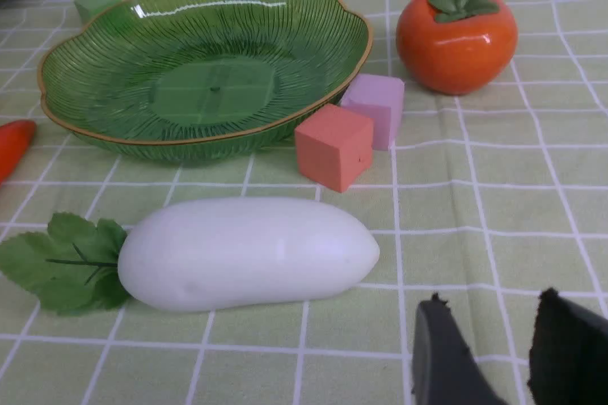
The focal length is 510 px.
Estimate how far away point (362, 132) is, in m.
0.31
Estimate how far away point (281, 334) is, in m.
0.25
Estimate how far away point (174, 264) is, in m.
0.23
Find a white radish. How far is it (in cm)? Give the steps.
Location: (232, 251)
Endpoints: (117, 264), (372, 236)
Span in the image = √((372 − 117)² + (264 − 236)²) = 257 px
Physical span ≈ 12.5 cm
Distance from the camera = focal length × physical span / span in the image = 510 × 12.5 / 257 = 24.8 cm
